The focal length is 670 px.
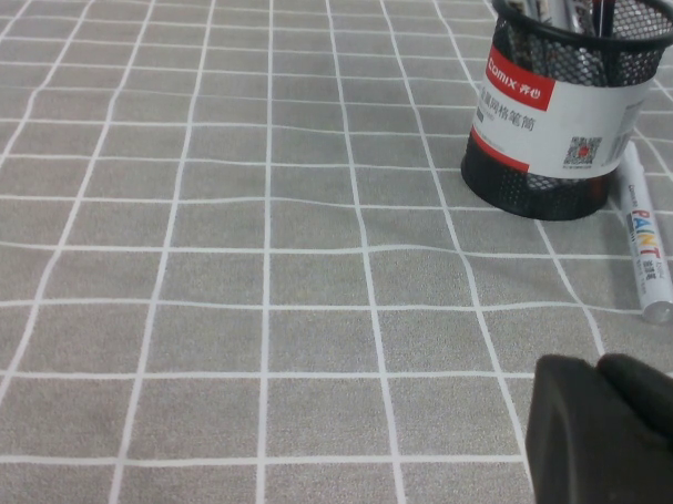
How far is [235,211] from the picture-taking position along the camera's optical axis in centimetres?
36.2

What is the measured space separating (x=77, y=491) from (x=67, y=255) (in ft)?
0.440

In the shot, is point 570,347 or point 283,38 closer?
point 570,347

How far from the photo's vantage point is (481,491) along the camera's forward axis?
232 millimetres

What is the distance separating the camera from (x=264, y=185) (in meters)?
0.381

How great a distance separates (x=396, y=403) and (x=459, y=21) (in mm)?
407

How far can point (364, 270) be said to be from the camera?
12.73 inches

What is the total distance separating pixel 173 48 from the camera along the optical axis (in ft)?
1.711

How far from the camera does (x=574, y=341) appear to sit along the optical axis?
28.7 cm

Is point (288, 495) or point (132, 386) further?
point (132, 386)

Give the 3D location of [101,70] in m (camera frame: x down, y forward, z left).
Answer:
(-0.131, 0.491, 0.169)

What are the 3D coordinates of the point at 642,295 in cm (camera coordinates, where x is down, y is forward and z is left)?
(2.0, 30.7, -13.8)

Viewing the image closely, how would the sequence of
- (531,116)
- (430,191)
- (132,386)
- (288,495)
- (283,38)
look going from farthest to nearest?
1. (283,38)
2. (430,191)
3. (531,116)
4. (132,386)
5. (288,495)

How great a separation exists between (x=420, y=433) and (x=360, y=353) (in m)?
0.045

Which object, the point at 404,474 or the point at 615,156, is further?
the point at 615,156

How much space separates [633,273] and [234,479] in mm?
211

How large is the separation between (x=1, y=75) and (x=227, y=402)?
0.345m

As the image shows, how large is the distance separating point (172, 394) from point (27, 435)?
0.053 m

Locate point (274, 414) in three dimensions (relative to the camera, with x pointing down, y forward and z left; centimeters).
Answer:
(6.3, 25.9, 2.4)

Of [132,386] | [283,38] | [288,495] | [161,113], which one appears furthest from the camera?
[283,38]

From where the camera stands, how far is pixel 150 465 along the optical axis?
242 mm

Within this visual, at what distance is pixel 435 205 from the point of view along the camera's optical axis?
0.367 m

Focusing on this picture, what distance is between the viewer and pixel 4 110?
0.444 metres
